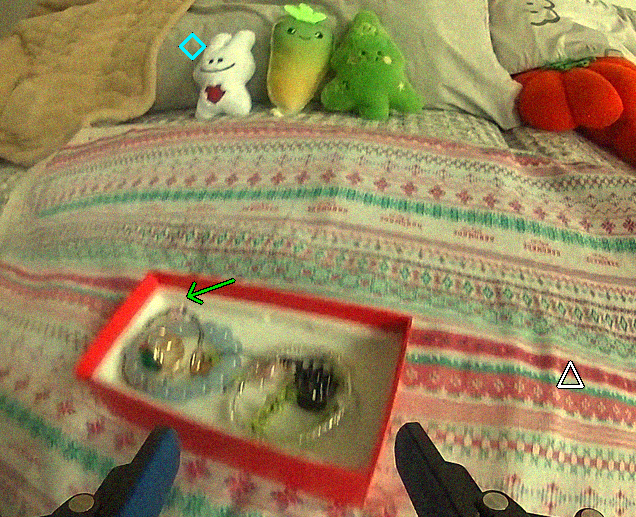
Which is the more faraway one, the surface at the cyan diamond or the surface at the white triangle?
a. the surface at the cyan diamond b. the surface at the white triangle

a.

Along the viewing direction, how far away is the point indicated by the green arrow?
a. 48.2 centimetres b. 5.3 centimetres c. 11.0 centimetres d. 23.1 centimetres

d.

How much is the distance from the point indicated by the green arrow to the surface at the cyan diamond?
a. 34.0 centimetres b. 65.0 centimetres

b.

